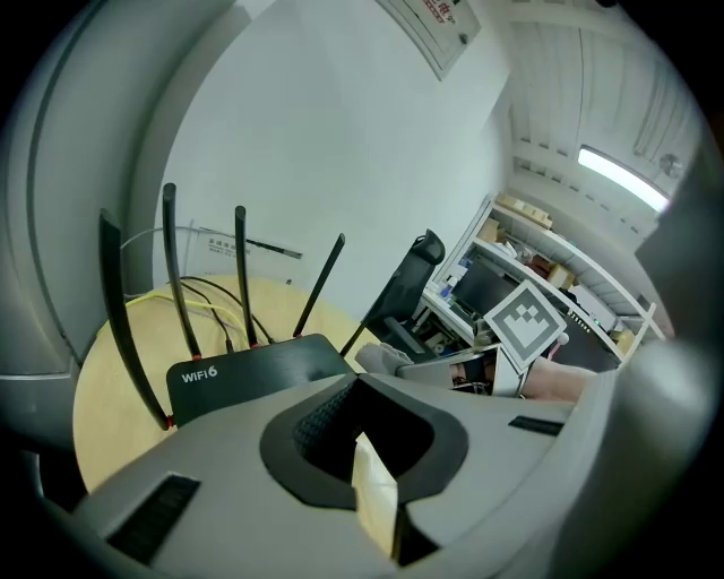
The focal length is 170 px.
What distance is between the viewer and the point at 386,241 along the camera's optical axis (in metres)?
0.708

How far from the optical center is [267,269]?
17.35 inches

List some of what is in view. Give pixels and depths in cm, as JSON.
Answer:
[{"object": "cloth", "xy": [384, 357], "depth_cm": 22.3}, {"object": "router", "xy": [244, 376], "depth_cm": 17.1}]

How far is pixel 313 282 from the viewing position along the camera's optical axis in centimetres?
59.5

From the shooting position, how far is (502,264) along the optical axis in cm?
159.3

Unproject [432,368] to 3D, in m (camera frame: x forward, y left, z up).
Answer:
(0.172, -0.082, -0.093)

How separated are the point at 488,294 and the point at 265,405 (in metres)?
1.670

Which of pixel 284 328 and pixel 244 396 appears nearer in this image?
pixel 244 396

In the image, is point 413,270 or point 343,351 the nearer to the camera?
point 343,351

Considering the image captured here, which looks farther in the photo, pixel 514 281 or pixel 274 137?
pixel 514 281

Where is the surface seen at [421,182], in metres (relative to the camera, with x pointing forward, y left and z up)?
(0.625, -0.255, 0.430)

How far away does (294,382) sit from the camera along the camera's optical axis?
0.202 metres

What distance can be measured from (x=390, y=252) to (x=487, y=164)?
1.455m

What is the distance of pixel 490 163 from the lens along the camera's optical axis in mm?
1178

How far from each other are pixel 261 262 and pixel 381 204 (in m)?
0.444

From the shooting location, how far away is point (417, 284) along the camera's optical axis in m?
1.218

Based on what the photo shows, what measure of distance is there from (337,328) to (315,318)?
6.5 centimetres

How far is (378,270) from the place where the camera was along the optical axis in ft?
2.592
